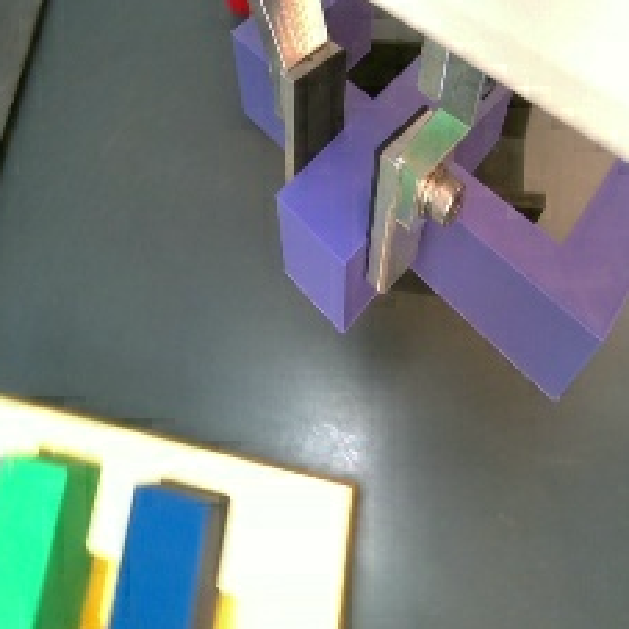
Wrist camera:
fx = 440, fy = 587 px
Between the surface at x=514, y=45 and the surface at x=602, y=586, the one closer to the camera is the surface at x=514, y=45.
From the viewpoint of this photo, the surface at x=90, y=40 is 36.1 centimeters away.
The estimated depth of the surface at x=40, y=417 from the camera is 24.4 centimeters.
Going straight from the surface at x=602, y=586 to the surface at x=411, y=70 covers 22.8 centimeters.
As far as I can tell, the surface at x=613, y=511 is 23.9 centimeters from the camera.
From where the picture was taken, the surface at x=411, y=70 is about 17.4 centimeters away.
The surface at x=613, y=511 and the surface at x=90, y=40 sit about 45.4 centimeters from each other.
